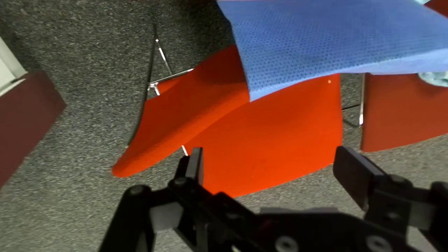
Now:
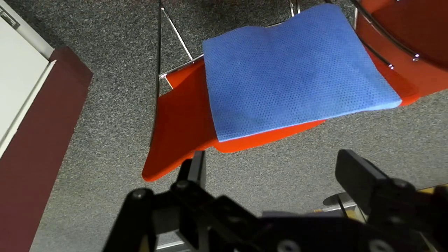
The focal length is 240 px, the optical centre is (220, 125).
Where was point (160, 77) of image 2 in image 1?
[150, 86]
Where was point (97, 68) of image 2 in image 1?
[73, 99]
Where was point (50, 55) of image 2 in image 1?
[20, 76]
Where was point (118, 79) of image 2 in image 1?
[95, 115]
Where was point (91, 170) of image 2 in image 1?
[35, 236]
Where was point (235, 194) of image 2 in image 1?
out of view
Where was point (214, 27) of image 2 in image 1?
hidden
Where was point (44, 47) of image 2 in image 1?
[16, 67]
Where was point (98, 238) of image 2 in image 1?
out of view
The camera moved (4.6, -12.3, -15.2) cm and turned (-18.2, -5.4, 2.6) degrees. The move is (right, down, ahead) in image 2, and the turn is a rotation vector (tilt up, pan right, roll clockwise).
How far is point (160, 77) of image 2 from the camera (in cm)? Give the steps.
In image 1: (150, 86)
Lens distortion: small
With the camera's turn undone = (150, 86) rotated by (18.2, 5.4, -2.6) degrees = (164, 6)
Shift in y = 6 − 77 = -71 px
Pixels from centre = 6 − 125 = -119 px
Depth = (focal length × move down − pixels from centre × move ahead) ÷ shift = (240 × (-12.3) − (-119) × (-15.2)) ÷ (-71) = (-2952 − 1808.8) ÷ (-71) = -4760.8 ÷ (-71) = 67.1 cm
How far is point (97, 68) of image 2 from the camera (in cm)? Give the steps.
In image 1: (73, 99)
Lens distortion: small
With the camera's turn undone = (73, 99) rotated by (18.2, 5.4, -2.6) degrees = (89, 27)
Shift in y = 27 − 68 = -41 px
Pixels from centre = 27 − 125 = -98 px
Depth = (focal length × move down − pixels from centre × move ahead) ÷ shift = (240 × (-12.3) − (-98) × (-15.2)) ÷ (-41) = (-2952 − 1489.6) ÷ (-41) = -4441.6 ÷ (-41) = 108.3 cm
